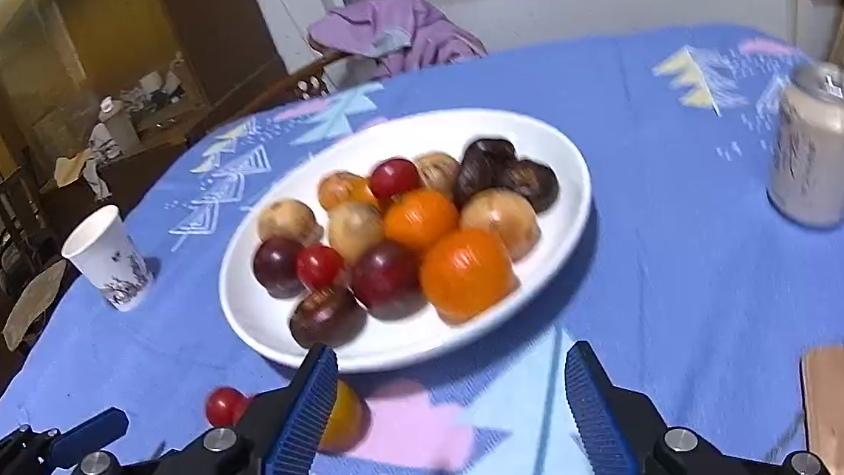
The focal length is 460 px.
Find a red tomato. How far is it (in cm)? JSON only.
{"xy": [321, 262], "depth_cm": 26.6}
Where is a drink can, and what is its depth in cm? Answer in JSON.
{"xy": [822, 135], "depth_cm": 18.6}
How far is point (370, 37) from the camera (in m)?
1.05
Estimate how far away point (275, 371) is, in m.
0.25
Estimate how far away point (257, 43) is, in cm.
128.1
